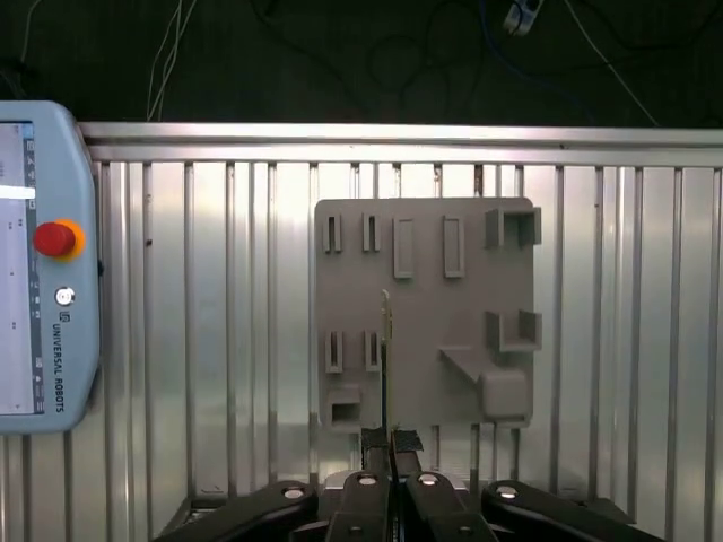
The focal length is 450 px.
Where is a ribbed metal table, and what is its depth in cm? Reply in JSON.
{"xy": [225, 339], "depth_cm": 43.1}
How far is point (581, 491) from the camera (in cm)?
44.2
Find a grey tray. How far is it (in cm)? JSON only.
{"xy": [452, 328], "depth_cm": 42.8}
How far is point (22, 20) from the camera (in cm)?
123.8
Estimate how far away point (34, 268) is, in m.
0.395
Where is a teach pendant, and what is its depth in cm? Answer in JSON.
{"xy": [40, 271], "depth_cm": 39.2}
